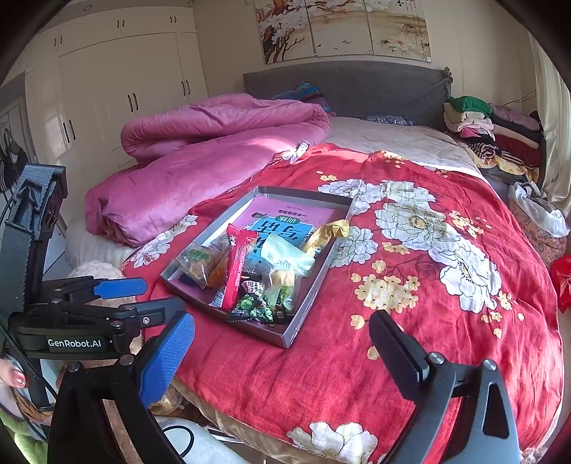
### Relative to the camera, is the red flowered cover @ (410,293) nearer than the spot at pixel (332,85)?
yep

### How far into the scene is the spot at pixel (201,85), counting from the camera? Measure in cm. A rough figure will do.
about 216 centimeters

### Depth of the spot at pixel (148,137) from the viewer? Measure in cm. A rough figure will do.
about 69 centimeters

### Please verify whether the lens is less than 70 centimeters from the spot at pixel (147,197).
yep

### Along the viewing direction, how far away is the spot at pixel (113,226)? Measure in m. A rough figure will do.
about 0.42 meters

